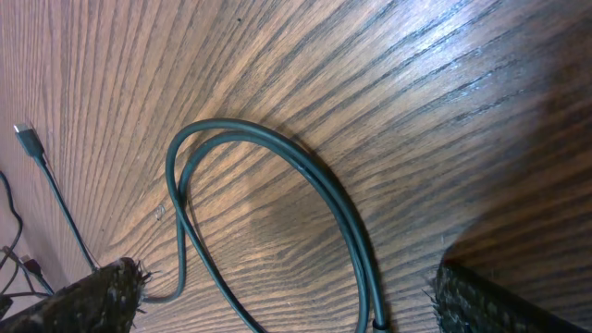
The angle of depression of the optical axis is 49°.
